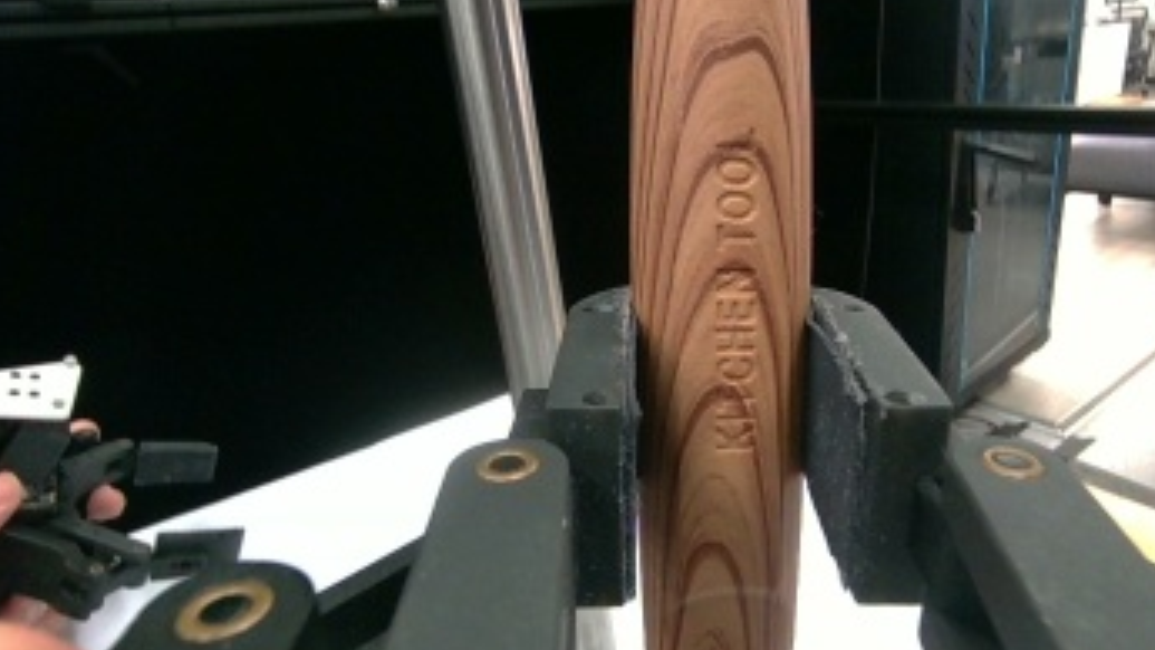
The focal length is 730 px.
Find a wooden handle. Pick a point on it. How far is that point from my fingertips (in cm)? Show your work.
Where the fingertips would meet: pixel (732, 373), depth ≈ 11.2 cm
Wooden handle: pixel (721, 25), depth ≈ 8.6 cm
Ahead = object depth - fingertip depth = 8.6 - 11.2 = -2.6 cm
Right of the fingertips ≈ -0.3 cm
Down from the fingertips ≈ -4.3 cm
Total distance = sqrt(ahead^2 + right^2 + down^2) = sqrt((-2.6)^2 + (-0.3)^2 + (-4.3)^2) = 5.0 cm
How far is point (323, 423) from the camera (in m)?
1.203
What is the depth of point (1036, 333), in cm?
211.8
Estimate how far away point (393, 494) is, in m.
0.499
